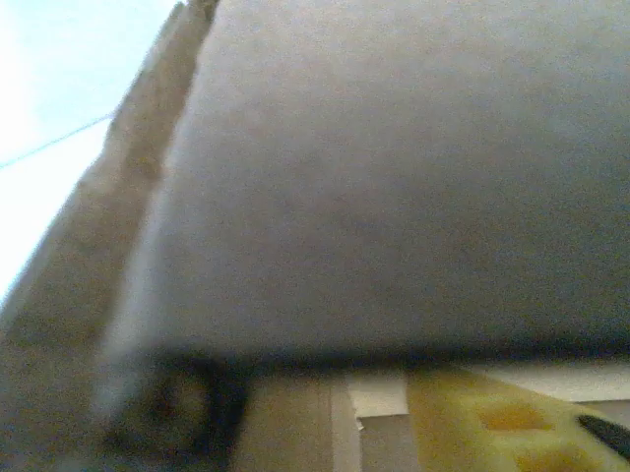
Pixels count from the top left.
Say the depth of the spot at pixel (84, 65). Roughly is fine. Write numbers in words. -> three hundred twenty-six millimetres
Let me know the depth of the spot at pixel (87, 137). Roughly is fine. Write numbers in words. -> three hundred nineteen millimetres
What's the z-distance of the spot at pixel (510, 410) from the camera? Roughly is fine. Write numbers in words. -> sixty-nine millimetres
Guess how far the spot at pixel (504, 421) is from the lens. Roughly is fine. Write numbers in words. -> sixty-eight millimetres
Is the camera closer to the spot at pixel (570, 422) than to the spot at pixel (52, 115)? -> yes
So how far away from us is the spot at pixel (51, 143) in this picture? Roughly is fine. Write numbers in words. -> three hundred thirty-one millimetres
